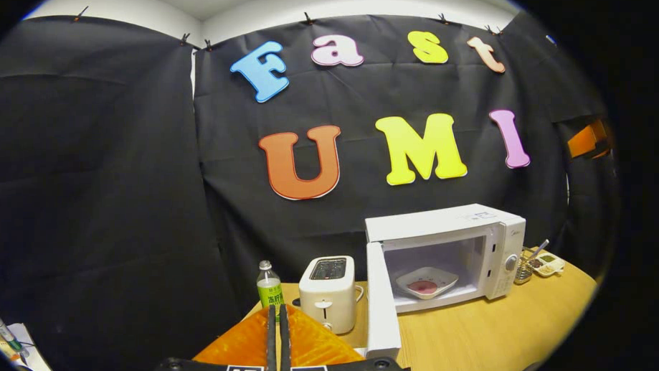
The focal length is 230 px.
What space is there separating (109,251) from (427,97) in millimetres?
1286

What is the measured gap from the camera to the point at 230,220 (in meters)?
0.81

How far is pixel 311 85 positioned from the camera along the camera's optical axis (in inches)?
33.53

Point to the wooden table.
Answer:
(487, 346)

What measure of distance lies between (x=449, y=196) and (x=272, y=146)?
716mm

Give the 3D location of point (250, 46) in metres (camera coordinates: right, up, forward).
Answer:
(-0.324, 0.764, 0.853)

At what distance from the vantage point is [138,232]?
50.2 cm

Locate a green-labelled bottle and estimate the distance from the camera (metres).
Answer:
[270,285], 0.466 metres

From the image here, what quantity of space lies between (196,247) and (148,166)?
0.37 metres

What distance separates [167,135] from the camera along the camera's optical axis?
25.54 inches

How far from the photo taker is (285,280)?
0.79 metres

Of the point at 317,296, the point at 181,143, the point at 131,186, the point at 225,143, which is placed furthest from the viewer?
the point at 225,143

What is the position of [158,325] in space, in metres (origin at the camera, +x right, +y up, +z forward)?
(-0.542, -0.529, 0.461)

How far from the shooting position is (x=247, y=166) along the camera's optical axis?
0.81 meters

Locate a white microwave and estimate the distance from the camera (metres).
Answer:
[477, 230], 0.438 metres

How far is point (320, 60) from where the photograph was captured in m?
0.85

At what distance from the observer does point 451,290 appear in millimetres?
486

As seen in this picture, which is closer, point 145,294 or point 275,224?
point 145,294

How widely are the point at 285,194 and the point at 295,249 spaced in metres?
0.23

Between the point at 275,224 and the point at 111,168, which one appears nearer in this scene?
the point at 111,168

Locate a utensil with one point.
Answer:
[543, 245]

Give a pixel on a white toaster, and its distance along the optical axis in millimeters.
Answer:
(328, 292), 415 millimeters
